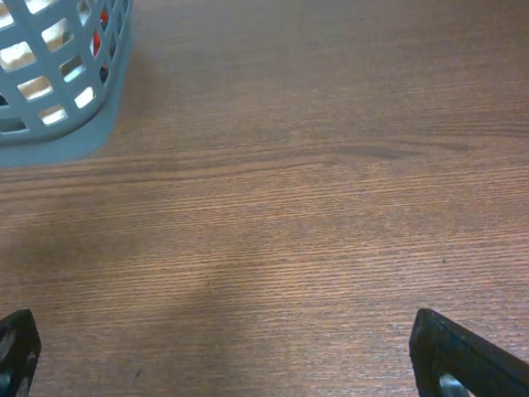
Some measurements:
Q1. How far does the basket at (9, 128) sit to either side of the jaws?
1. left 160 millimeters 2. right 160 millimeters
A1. 1

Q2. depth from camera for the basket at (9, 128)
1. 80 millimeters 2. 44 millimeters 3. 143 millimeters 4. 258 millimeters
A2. 4

